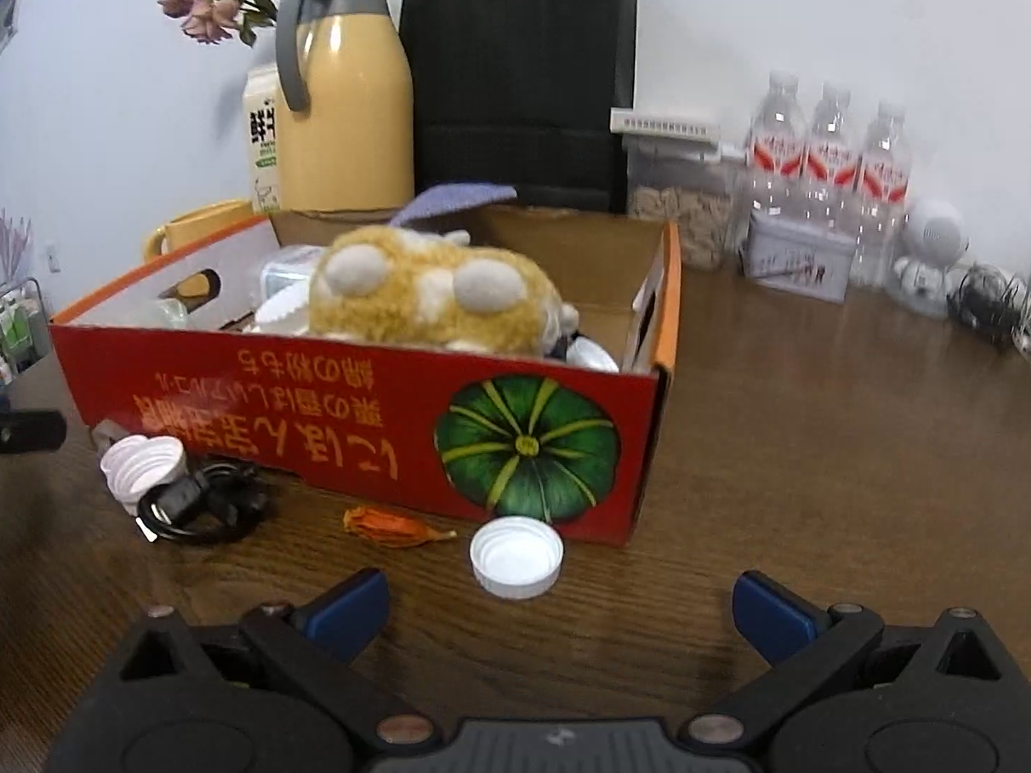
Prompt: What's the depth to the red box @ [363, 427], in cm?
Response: Its depth is about 17.2 centimetres.

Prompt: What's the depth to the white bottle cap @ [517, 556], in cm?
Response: Its depth is about 16.8 centimetres.

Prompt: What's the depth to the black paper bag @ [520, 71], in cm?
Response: Its depth is about 42.9 centimetres.

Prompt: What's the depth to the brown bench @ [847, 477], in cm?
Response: Its depth is about 22.8 centimetres.

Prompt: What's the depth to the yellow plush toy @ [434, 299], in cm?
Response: Its depth is about 17.9 centimetres.

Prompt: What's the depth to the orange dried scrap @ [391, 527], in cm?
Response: Its depth is about 17.4 centimetres.

